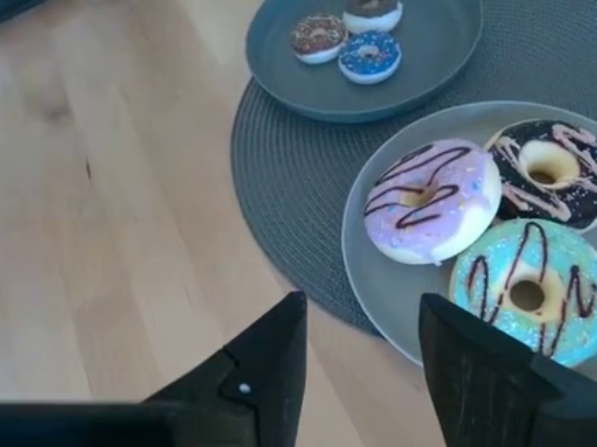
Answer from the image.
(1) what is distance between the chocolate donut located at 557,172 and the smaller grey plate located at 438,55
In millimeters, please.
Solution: 150 mm
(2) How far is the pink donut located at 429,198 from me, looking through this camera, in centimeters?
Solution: 26 cm
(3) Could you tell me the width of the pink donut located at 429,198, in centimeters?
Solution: 8 cm
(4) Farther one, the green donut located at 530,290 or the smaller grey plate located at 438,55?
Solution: the smaller grey plate
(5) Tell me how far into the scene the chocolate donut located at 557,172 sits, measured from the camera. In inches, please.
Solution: 11 in
